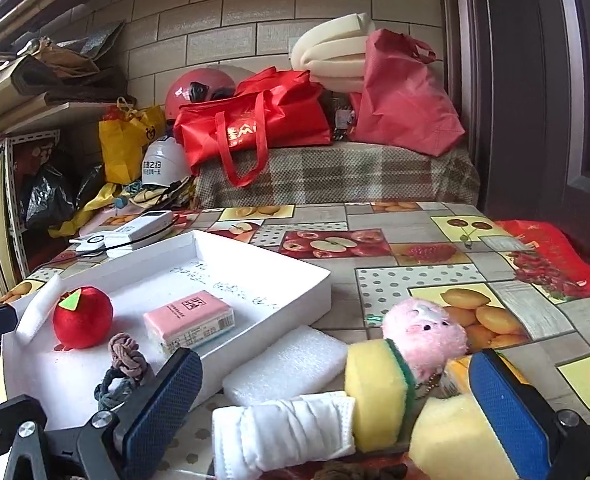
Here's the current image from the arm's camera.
- Out of the white tray at pixel (262, 259) and the rolled white cloth at pixel (282, 430), which one is the farther away? Answer in a sentence.
- I'd go with the white tray.
- What's the range from the camera to the pink plush pig at pixel (422, 332)? Tell me briefly.
- About 20.9 cm from the camera.
- How far back from the lens is the red plush apple at pixel (83, 316)? Answer in a sentence.
- It's about 24.4 cm away.
- In this photo, does the surface at (368, 395) lie less than 30 cm from the point the shot was taken from?
- Yes.
- nearer the camera? the pink tissue pack at pixel (189, 321) or the foam block at pixel (282, 365)
Answer in a sentence.
- I'd say the foam block.
- I'd like the distance from the camera to the surface at (586, 274). Tell me briefly.
- Depth: 45.5 cm.
- how far is the red plush apple at pixel (83, 316) from the foam block at pixel (282, 365) in real life
Answer in a sentence.
- I'd say 19.2 cm.
- Along the viewing direction, how far away is the surface at (85, 135)? Answer in a sentence.
- The depth is 108.1 cm.
